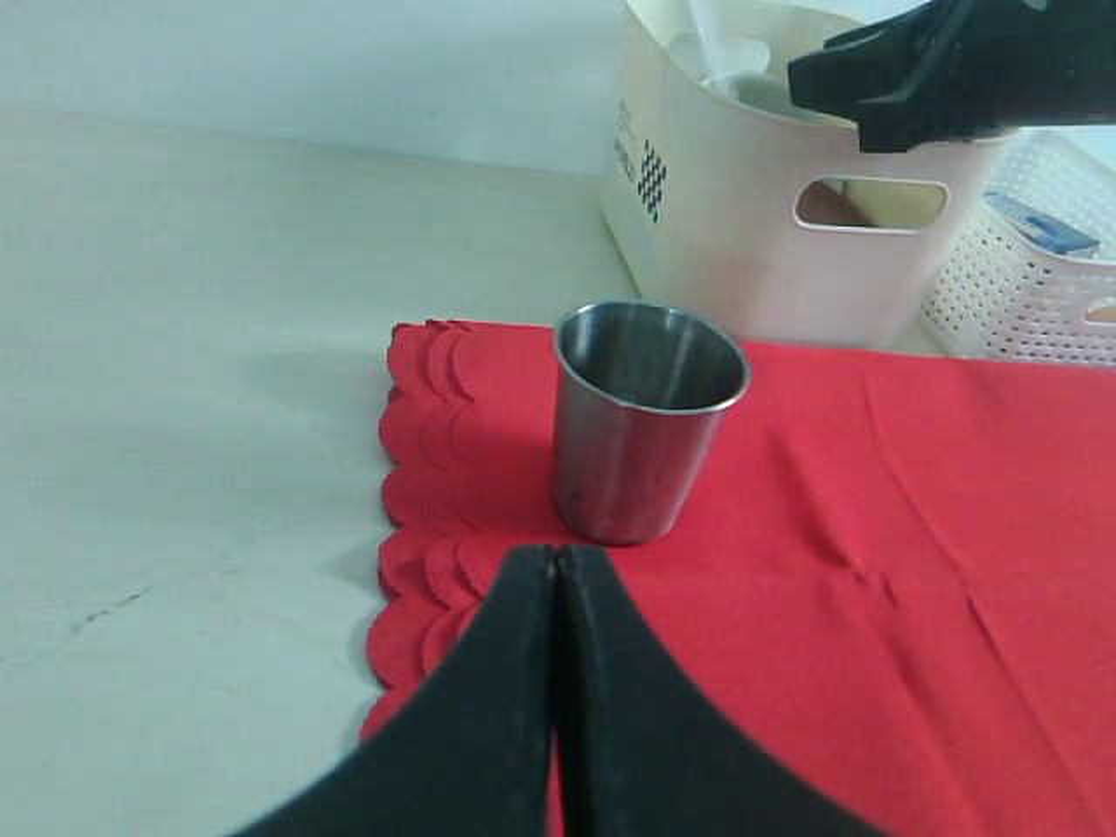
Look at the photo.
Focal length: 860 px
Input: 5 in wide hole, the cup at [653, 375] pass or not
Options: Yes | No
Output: Yes
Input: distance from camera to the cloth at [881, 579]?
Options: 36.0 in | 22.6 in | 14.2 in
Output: 14.2 in
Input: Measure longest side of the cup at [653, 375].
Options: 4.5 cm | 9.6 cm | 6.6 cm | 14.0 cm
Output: 9.6 cm
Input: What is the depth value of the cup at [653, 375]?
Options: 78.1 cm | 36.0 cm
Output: 36.0 cm
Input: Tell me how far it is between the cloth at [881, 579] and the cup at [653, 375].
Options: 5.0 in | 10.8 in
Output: 5.0 in
